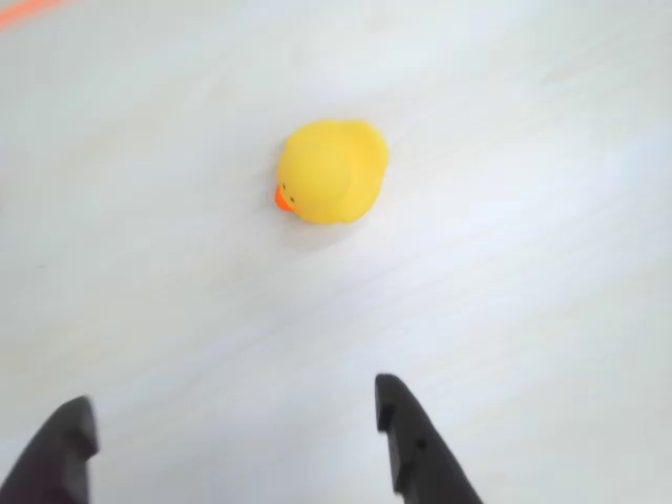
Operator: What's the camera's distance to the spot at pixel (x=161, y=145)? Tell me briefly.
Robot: I'd say 22 cm.
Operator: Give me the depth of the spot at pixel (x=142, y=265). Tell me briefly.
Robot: Close to 21 cm.
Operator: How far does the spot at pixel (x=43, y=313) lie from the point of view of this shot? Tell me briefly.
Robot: Its depth is about 21 cm.
